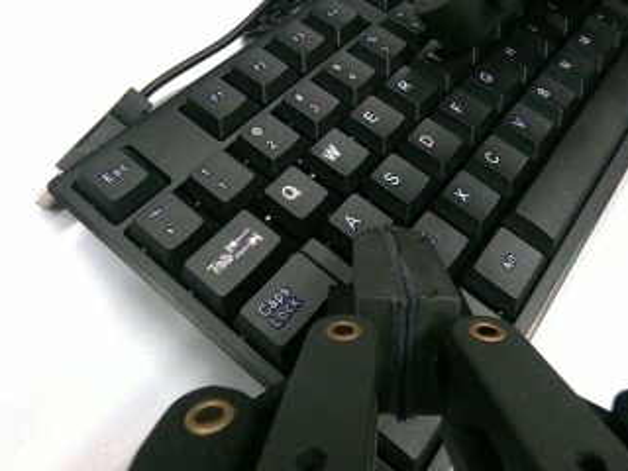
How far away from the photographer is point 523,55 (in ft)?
0.492

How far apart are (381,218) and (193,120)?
0.221 feet

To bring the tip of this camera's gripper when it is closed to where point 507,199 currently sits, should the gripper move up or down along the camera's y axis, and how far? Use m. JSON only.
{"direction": "up", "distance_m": 0.019}

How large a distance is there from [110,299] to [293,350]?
0.195ft

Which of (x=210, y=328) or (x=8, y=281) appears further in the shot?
(x=8, y=281)

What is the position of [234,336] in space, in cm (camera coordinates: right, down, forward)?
(-1.9, 2.4, 10.5)

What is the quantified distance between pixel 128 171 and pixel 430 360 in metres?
0.095

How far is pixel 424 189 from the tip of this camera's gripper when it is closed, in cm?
2.7

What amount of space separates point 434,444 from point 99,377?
0.088 meters

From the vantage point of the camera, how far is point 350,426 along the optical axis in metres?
0.050

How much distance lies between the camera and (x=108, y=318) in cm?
12.5

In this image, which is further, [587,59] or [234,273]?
[587,59]

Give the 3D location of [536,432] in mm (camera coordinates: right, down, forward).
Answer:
(26, 23, 46)

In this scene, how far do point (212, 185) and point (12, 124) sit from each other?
9.0 cm

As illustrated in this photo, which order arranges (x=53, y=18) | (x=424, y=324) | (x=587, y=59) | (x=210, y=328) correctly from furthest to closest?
(x=53, y=18)
(x=587, y=59)
(x=210, y=328)
(x=424, y=324)

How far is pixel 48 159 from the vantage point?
15.1 cm

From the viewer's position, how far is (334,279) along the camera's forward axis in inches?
4.31

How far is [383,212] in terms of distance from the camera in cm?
12.3

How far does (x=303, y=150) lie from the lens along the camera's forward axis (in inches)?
5.15

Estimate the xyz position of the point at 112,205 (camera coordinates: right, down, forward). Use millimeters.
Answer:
(-53, -8, 117)

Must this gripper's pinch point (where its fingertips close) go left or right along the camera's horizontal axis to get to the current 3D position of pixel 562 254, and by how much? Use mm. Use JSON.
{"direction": "right", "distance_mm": 52}

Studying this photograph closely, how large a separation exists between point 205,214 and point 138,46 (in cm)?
10.1

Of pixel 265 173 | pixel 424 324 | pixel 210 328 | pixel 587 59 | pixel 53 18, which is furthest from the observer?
pixel 53 18

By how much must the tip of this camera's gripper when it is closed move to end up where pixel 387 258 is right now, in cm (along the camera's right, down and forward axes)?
(-0.5, -0.3, -2.7)

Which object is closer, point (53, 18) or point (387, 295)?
point (387, 295)

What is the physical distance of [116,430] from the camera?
11.1cm

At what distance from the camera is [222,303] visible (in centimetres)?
10.7
